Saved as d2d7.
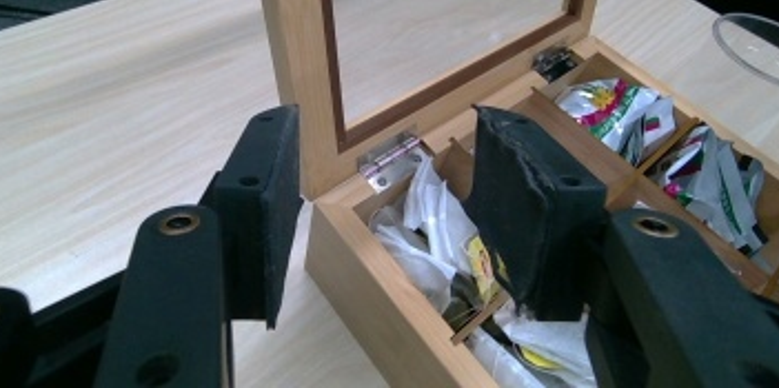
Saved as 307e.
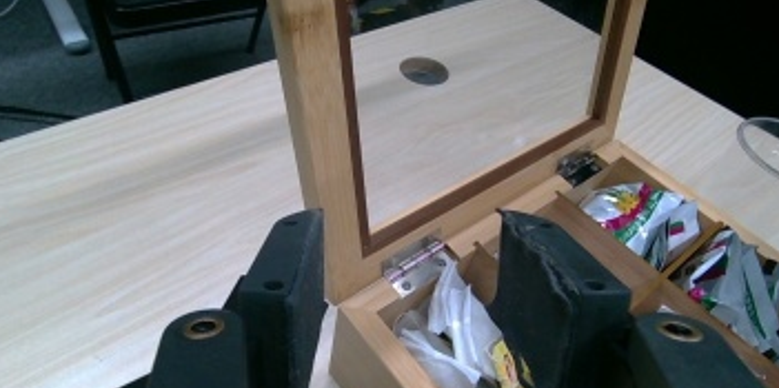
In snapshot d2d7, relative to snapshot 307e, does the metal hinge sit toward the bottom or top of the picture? top
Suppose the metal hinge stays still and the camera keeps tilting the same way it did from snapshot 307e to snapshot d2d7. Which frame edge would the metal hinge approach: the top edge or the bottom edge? the top edge
